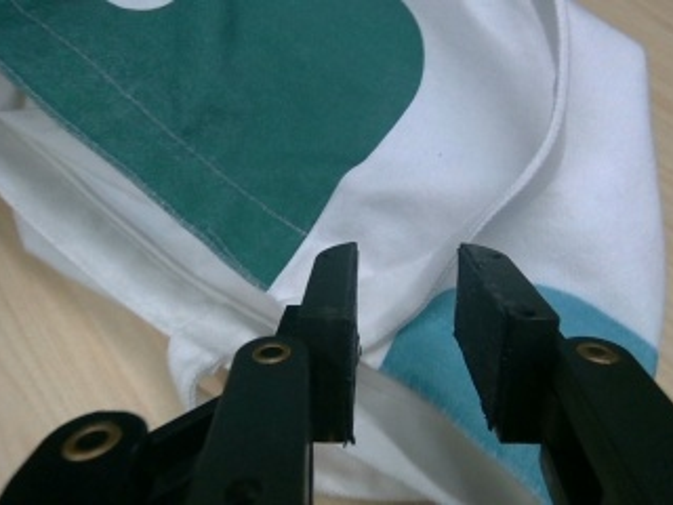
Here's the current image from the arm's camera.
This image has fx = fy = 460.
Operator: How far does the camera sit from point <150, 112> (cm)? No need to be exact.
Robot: Somewhere near 18 centimetres.
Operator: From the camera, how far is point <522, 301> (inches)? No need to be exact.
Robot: I'd estimate 3 inches.
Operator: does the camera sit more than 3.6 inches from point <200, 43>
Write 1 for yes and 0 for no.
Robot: 1
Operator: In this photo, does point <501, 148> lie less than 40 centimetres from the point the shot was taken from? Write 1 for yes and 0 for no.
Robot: 1
